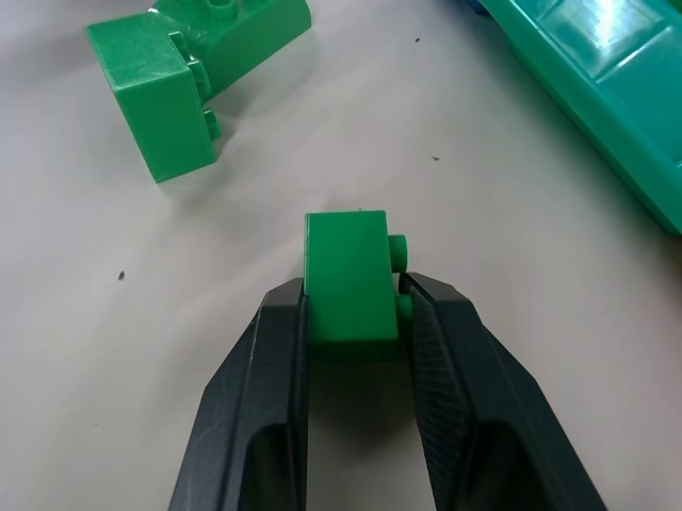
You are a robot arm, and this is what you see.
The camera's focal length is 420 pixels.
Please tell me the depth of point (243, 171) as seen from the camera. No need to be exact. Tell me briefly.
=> It's about 13 cm away.
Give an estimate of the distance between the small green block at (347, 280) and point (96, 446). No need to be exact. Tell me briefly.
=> roughly 7 cm
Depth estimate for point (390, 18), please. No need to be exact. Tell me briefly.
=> That's 17 cm.
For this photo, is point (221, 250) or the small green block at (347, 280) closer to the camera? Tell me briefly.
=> The small green block at (347, 280) is in front.
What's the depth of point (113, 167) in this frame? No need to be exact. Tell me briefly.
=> It's roughly 13 cm from the lens.
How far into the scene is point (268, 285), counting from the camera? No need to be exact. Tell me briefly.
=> Roughly 11 cm.
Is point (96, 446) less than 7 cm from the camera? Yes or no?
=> No.
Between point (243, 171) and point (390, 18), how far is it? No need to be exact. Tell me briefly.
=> Around 10 cm, point to point.
